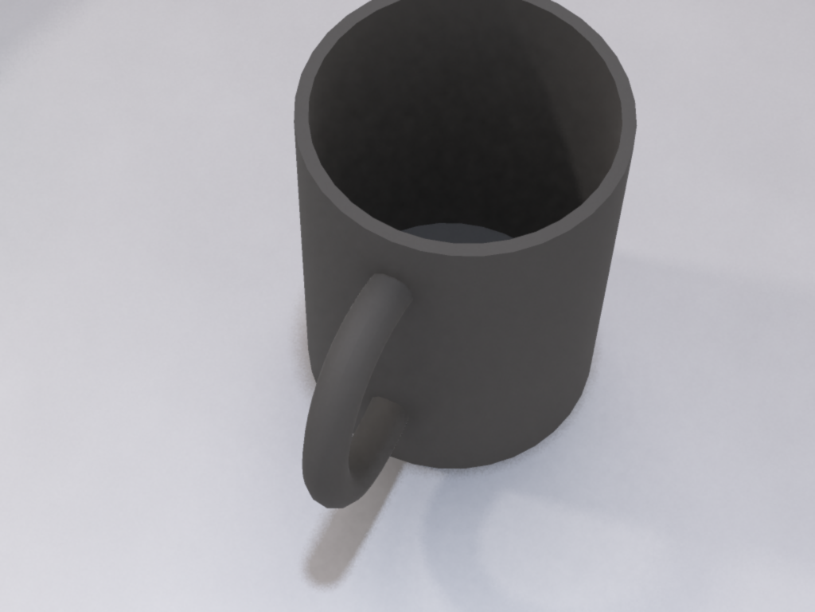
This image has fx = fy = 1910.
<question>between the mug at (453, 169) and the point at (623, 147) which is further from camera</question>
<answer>It would be the mug at (453, 169).</answer>
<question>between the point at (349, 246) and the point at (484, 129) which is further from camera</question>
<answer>It would be the point at (484, 129).</answer>
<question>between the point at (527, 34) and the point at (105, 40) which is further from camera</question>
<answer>It would be the point at (105, 40).</answer>
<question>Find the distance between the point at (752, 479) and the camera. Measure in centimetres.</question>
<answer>Roughly 46.1 centimeters.</answer>
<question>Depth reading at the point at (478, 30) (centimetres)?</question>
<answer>It's about 42.6 centimeters away.</answer>
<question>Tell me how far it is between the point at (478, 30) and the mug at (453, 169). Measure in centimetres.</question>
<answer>They're about 5.4 centimeters apart.</answer>
